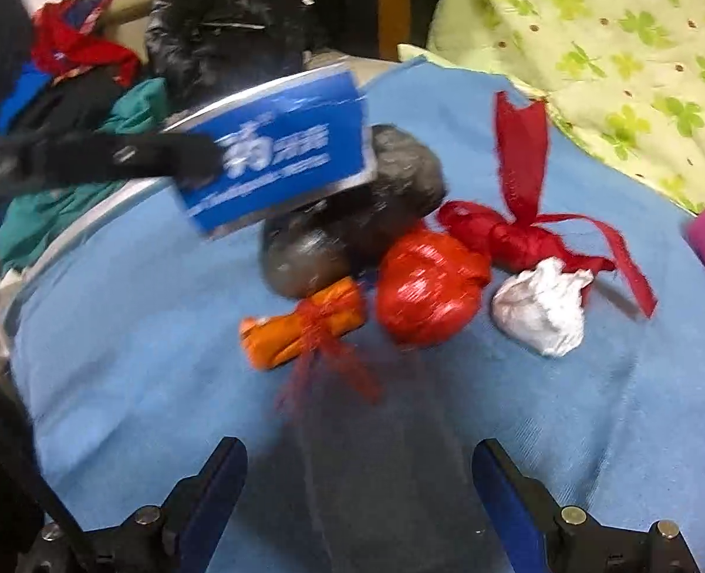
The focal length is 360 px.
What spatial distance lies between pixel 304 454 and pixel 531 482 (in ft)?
0.330

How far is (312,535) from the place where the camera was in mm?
117

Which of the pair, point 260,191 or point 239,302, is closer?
point 260,191

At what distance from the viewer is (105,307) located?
23.7cm

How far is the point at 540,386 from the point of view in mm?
162

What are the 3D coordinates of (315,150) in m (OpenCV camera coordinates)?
(-0.015, -0.057, 0.143)

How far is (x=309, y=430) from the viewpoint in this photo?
0.507 ft

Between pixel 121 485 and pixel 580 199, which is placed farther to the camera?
pixel 580 199

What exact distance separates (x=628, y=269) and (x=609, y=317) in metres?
0.035

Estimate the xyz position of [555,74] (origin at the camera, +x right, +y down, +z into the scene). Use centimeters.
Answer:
(40.7, -45.8, 56.4)

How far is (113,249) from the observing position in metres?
0.303

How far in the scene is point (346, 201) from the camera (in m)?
0.176

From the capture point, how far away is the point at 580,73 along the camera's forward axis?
538mm

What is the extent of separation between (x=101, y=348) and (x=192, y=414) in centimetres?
10.6

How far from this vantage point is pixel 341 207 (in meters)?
0.177

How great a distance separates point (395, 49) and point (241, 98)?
0.893 metres

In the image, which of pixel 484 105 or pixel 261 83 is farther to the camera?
pixel 261 83
